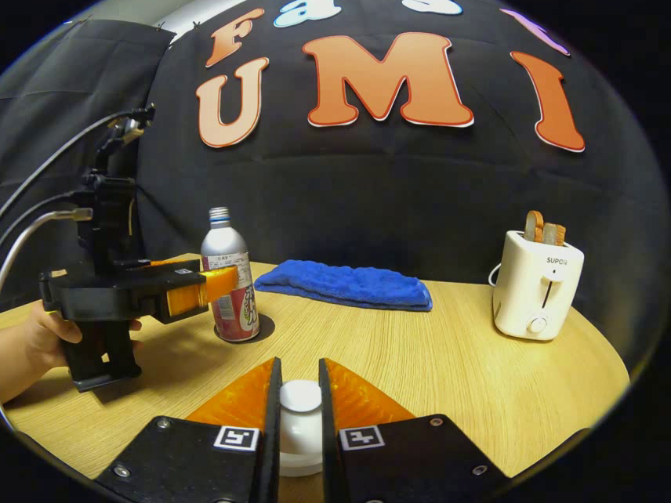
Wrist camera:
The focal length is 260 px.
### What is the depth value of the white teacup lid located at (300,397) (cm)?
Approximately 11 cm.

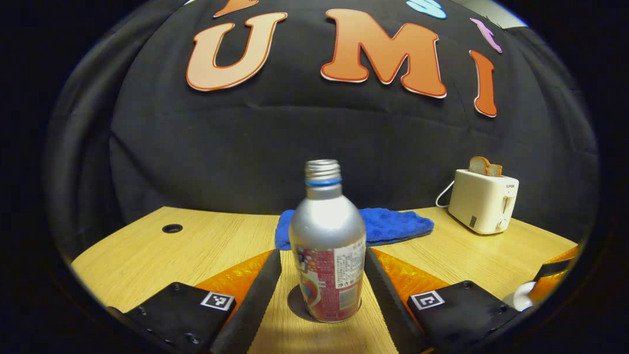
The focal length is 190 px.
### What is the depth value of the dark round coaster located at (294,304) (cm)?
Approximately 15 cm.

